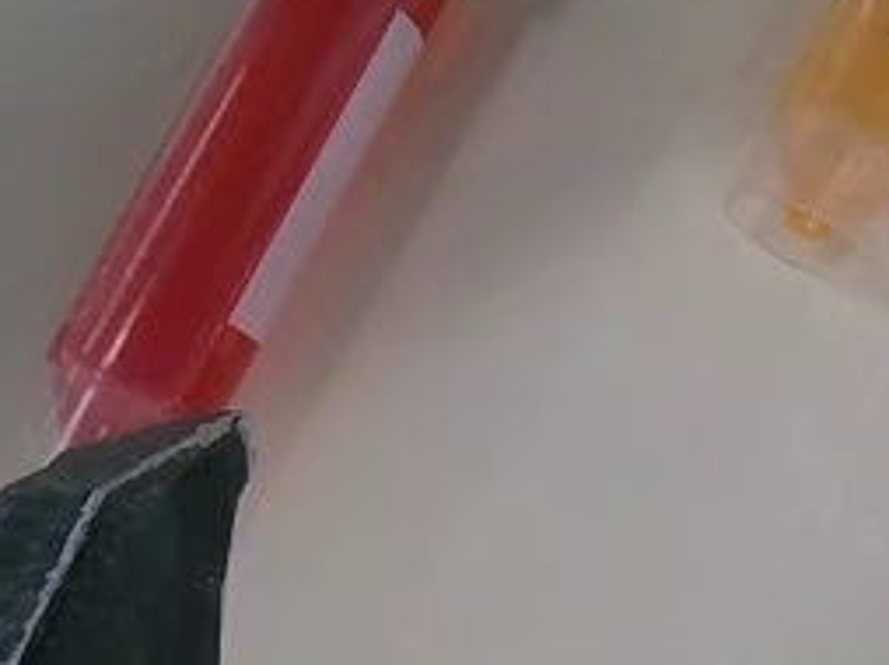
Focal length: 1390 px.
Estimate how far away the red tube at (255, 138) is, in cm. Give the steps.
True span ≈ 2.8 cm
Edges: (194, 105), (348, 188)
Span in pixels = sqrt((348 - 194)^2 + (188 - 105)^2) = 175 px
Depth = focal length * true span / span in pixels = 1390 * 2.8 / 175 = 22.2 cm
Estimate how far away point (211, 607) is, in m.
0.094
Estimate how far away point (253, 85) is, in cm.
22.1
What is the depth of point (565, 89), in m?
0.251
